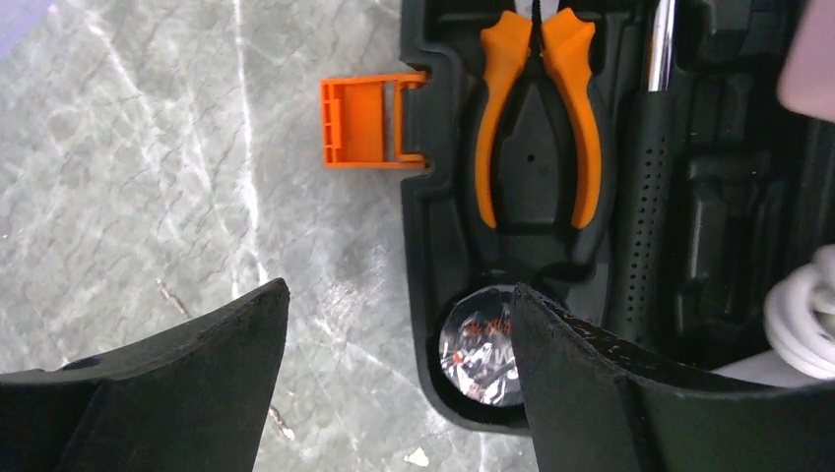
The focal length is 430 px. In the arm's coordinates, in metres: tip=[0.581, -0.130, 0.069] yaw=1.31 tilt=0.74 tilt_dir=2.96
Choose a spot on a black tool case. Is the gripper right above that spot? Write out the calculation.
Black tool case: at (749, 223)
Spot straight below the gripper: (403, 278)
Offset right in the image ≈ 0.128 m
Offset up in the image ≈ 0.023 m
Image right, in the arm's axes = (cos(yaw), sin(yaw)) = (cos(1.31), sin(1.31)) = (0.258, 0.966)
Image up, in the arm's axes = (-sin(yaw), cos(yaw)) = (-0.966, 0.258)
Move = offset right * image right + offset up * image up = 0.128 * (0.258, 0.966) + 0.023 * (-0.966, 0.258) = (0.011, 0.130) m
Target = tip + move = (0.581, -0.130) + (0.011, 0.130) = (0.592, 0.000) m
Length of the move = sqrt(0.011^2 + 0.130^2) = 0.130 m
Lined up (within 0.02 m)? 0.130 >= 0.02, so no
